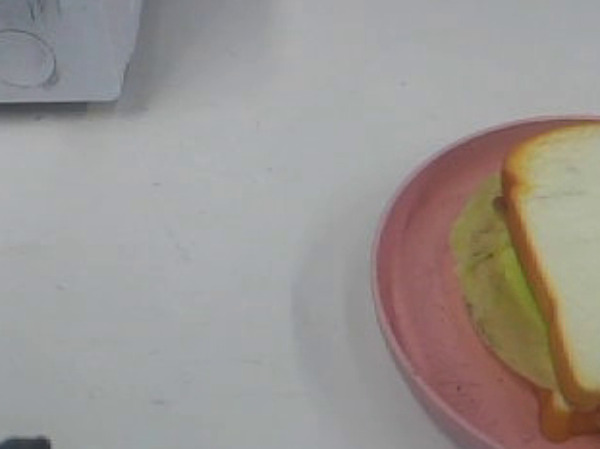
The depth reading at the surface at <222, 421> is 404 mm.
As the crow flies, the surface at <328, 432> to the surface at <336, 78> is 232 mm.
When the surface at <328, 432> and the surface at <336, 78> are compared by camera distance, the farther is the surface at <336, 78>.
